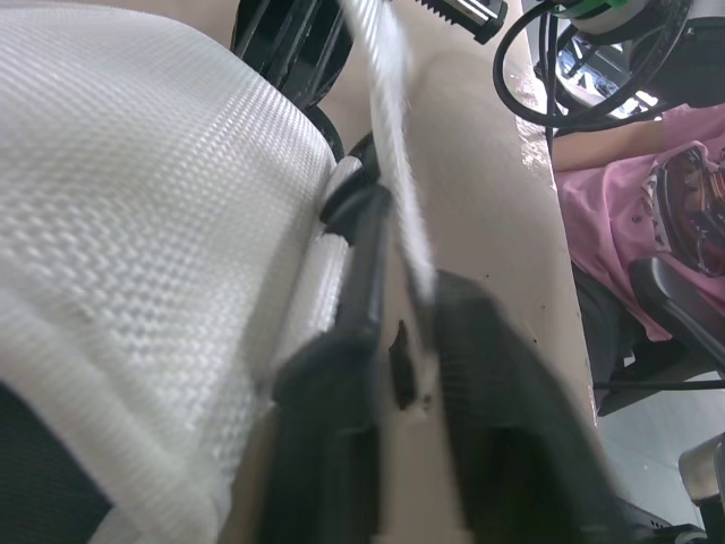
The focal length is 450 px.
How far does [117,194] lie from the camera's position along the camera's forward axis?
6.1cm

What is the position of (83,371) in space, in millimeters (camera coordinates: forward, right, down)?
(55, -35, 13)

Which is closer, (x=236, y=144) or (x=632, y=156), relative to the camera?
(x=236, y=144)

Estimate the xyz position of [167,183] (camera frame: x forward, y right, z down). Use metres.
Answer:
(0.067, -0.030, -0.013)

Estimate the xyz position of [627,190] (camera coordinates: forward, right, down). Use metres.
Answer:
(0.757, 0.452, -0.138)

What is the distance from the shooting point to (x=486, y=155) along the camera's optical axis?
25.2 cm

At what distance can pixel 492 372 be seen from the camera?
6.4 centimetres

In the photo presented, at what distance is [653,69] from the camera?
20.8cm

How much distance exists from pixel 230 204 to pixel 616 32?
10.26 inches

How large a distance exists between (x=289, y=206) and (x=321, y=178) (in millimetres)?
15

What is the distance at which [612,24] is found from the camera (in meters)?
0.24

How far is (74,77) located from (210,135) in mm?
22

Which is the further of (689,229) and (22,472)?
(689,229)

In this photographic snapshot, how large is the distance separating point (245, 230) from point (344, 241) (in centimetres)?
1.9

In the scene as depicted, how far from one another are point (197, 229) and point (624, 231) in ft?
2.67

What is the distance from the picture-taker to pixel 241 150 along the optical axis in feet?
0.28

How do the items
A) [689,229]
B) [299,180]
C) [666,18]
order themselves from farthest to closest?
[689,229] → [666,18] → [299,180]

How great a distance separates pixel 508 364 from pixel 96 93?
76 millimetres

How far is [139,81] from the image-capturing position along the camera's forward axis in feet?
0.26

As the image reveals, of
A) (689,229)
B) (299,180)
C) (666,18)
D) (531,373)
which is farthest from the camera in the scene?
(689,229)

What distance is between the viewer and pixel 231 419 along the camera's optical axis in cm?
6.5

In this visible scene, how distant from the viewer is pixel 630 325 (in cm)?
71.9
